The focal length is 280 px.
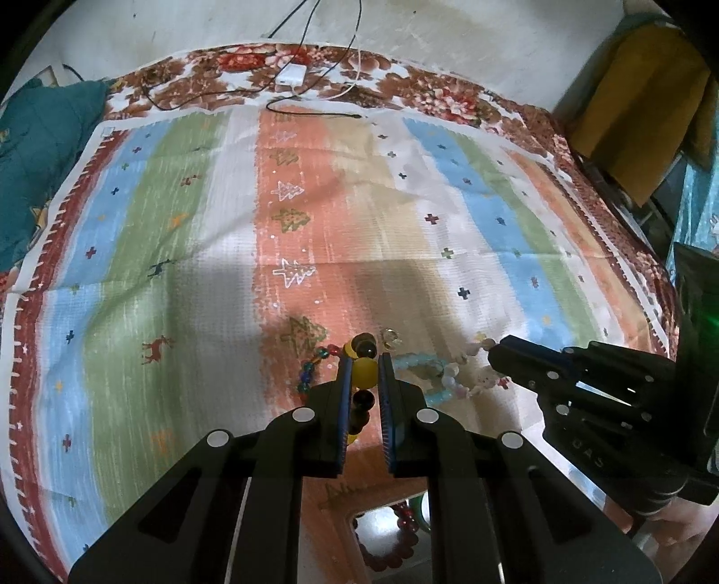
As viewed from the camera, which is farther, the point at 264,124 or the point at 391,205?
the point at 264,124

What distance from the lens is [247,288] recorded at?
0.25 m

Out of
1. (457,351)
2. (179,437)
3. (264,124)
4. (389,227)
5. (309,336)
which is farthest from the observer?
(264,124)

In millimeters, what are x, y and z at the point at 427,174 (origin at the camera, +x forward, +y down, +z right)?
(430, -208, 106)

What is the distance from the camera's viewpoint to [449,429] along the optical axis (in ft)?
0.23

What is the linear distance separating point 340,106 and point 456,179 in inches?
11.84

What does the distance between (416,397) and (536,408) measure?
0.862 feet

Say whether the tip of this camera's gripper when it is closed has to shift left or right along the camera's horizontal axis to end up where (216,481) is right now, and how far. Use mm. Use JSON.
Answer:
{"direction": "left", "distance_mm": 35}

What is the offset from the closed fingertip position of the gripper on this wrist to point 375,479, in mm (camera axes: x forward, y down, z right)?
(62, 116, 9)

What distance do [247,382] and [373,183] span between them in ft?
1.03

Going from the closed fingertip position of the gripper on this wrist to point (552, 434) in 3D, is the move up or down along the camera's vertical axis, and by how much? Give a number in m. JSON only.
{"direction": "down", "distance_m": 0.027}

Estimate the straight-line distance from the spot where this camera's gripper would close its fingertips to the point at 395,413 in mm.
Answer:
52

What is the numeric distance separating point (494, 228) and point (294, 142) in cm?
34.8

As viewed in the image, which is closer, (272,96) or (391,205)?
(391,205)

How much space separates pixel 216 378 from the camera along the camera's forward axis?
0.20 metres

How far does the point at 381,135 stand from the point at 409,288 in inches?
13.57

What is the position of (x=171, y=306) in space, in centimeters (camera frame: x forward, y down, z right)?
(21.4, 0.9, -18.2)

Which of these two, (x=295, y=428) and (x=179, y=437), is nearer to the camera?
(x=295, y=428)

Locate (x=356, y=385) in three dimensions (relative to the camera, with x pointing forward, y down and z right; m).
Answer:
(0.117, 0.039, -0.003)

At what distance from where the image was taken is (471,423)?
0.24 metres

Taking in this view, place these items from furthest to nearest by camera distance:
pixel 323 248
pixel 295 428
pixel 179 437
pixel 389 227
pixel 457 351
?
pixel 389 227, pixel 323 248, pixel 457 351, pixel 179 437, pixel 295 428

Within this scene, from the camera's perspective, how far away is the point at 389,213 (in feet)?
1.15

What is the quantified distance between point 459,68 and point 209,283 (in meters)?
1.07

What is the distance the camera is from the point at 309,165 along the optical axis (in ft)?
1.20

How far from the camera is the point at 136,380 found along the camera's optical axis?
6.79 inches

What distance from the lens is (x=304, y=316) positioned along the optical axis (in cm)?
25.1

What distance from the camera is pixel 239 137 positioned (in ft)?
1.19
